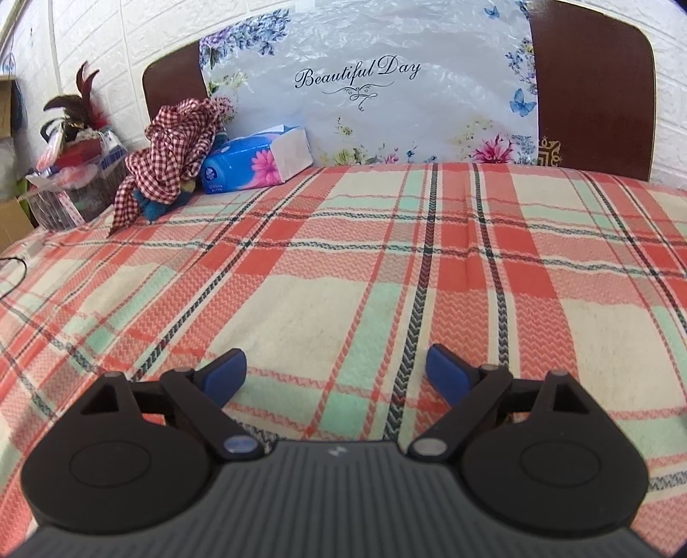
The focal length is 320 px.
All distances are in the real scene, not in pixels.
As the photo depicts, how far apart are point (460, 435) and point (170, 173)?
0.41m

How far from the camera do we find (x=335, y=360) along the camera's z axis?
0.16m

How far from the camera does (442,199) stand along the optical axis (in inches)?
11.18

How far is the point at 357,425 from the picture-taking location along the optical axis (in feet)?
0.41

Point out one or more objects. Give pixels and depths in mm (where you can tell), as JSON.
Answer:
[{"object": "brown headboard", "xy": [593, 86]}, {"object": "cluttered clear bin", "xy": [73, 189]}, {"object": "red checked cloth", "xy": [172, 150], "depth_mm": 350}, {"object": "blue tissue box", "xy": [258, 161], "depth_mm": 370}, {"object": "floral plastic sheet", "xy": [365, 86], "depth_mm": 363}]

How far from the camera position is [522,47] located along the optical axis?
0.878 ft

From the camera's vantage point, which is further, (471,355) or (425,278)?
(425,278)

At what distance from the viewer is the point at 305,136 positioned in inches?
16.76

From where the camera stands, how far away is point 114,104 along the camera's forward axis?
49.6cm

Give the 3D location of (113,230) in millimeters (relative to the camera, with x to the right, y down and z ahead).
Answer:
(-306, -65, 366)

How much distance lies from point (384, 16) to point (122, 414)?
1.467 ft

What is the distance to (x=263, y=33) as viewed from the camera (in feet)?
1.14

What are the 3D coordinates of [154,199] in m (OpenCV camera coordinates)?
(-0.228, -0.098, 0.352)

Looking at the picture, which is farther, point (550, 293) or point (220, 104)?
point (220, 104)

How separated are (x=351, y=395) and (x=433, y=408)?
3.8 cm

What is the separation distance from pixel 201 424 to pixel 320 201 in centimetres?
28.0

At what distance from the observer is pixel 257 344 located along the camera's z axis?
17.5 centimetres

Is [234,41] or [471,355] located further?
[234,41]
